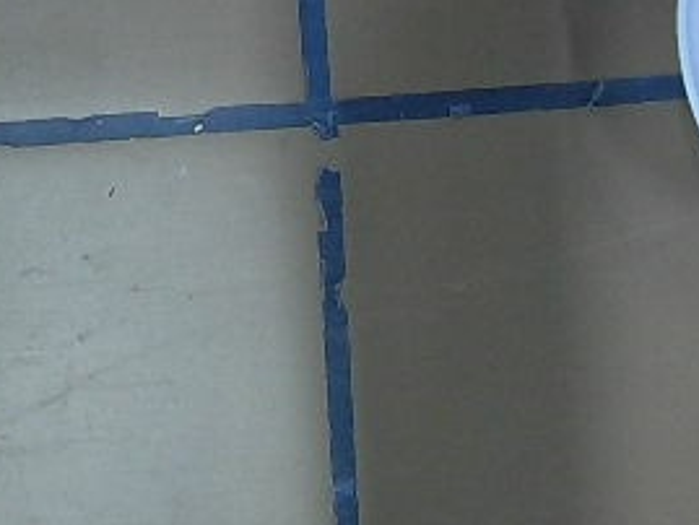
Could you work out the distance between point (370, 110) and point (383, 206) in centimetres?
3.8 centimeters
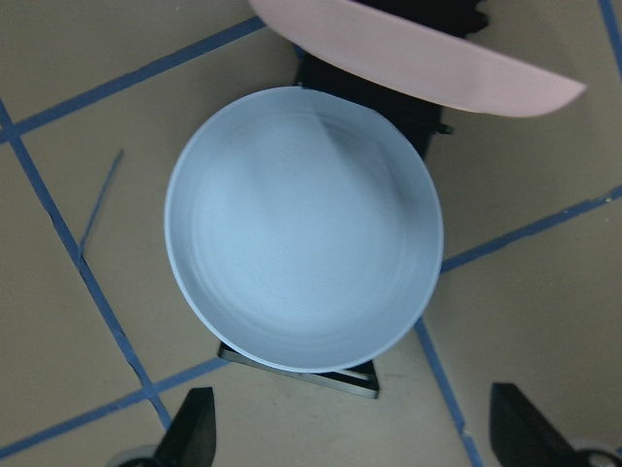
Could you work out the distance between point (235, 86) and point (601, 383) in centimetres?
41.8 centimeters
